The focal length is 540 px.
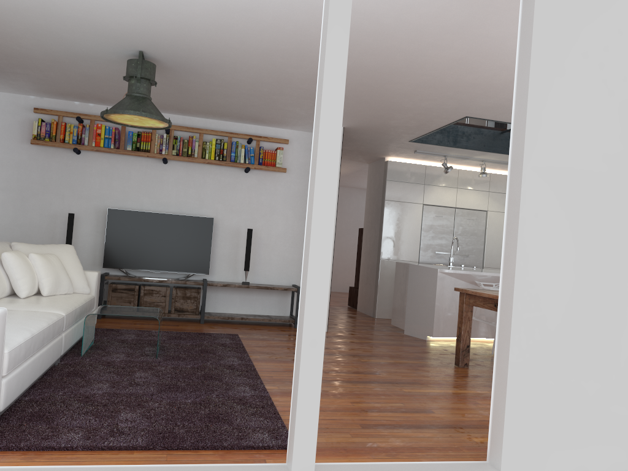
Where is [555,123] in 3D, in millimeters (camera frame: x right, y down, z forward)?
(1000, -463, 2248)

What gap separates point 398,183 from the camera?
8.44 meters

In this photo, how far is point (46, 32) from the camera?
13.9 feet

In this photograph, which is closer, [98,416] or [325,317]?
[325,317]

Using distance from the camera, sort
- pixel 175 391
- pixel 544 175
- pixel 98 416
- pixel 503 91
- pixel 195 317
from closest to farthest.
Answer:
pixel 544 175, pixel 98 416, pixel 175 391, pixel 503 91, pixel 195 317

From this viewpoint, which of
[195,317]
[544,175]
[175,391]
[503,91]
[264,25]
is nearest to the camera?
[544,175]

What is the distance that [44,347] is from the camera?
11.3 feet

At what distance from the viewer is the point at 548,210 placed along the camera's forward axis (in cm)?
224

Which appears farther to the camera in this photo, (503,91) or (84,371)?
(503,91)

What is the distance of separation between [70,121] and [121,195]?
3.40 feet

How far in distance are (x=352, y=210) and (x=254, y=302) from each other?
6.51 m

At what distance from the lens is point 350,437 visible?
2.93m

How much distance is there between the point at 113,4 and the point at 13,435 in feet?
8.82

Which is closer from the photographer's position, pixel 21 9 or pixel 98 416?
pixel 98 416

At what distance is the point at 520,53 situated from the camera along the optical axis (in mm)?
2298

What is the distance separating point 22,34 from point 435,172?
6023mm

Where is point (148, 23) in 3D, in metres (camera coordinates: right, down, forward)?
(-1.18, -1.51, 3.89)

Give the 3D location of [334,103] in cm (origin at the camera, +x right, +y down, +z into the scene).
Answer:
(8, -49, 203)

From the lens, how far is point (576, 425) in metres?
2.27

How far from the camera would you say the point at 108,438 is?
258cm

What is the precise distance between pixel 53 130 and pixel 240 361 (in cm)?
373

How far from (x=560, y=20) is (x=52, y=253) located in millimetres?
4536

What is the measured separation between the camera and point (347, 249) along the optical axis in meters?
13.0
